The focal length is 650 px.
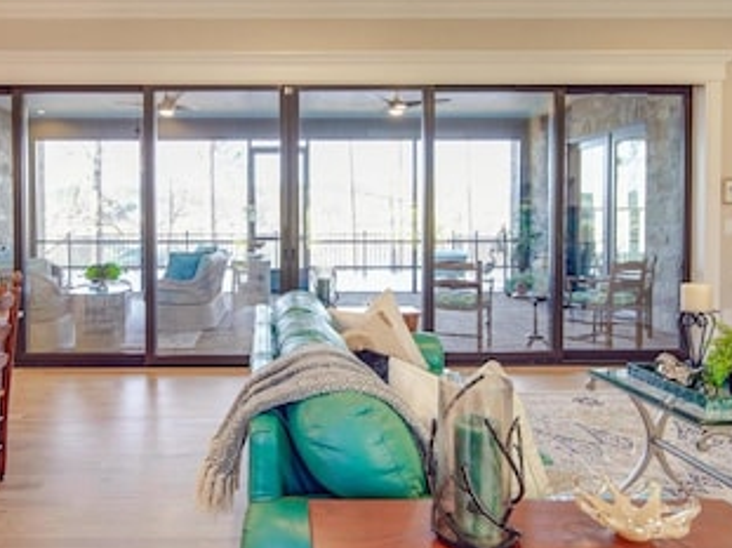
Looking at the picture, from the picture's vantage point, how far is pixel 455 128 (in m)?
5.60

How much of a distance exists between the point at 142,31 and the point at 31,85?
3.30 ft

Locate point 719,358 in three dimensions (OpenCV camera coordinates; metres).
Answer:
(1.32, 0.31, 2.75)

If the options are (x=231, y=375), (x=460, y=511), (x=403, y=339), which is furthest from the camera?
(x=231, y=375)

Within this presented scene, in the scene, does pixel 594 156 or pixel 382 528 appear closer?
pixel 382 528

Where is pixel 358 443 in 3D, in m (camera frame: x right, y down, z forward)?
(-0.03, 0.37, 1.49)

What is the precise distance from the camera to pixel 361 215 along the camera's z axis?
568cm

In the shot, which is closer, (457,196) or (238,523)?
(238,523)

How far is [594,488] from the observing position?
187 centimetres

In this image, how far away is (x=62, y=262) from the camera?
17.5 feet

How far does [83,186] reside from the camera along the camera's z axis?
528 centimetres

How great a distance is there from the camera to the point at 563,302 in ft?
19.3

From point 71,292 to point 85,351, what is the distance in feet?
1.73

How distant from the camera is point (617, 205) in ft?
19.5

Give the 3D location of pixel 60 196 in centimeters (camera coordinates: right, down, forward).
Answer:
(-267, -68, 526)

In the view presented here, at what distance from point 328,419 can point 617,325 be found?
5.08 m

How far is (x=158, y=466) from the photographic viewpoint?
3.26m

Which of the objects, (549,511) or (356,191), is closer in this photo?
(549,511)

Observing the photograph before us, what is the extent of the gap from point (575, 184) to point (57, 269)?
4505mm

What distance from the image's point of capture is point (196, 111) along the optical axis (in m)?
5.20

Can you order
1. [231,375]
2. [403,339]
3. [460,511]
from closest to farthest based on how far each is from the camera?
1. [460,511]
2. [403,339]
3. [231,375]

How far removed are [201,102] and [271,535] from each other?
447 cm

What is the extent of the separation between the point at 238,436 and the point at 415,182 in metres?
4.29
